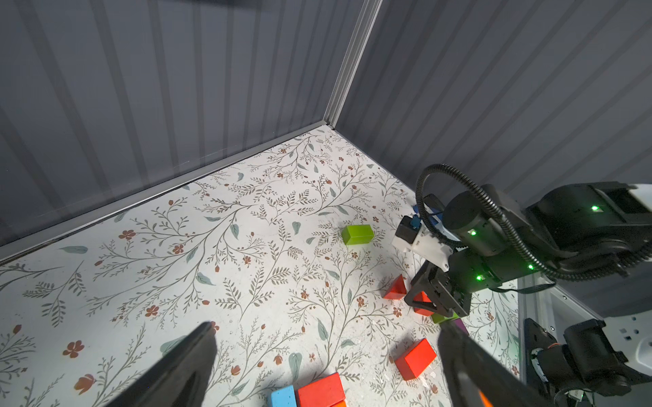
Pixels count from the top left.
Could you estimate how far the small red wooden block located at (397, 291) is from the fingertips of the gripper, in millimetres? Estimated at 373 millimetres.
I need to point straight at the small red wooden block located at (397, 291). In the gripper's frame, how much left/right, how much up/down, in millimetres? Move 134 millimetres to the right and 244 millimetres down.
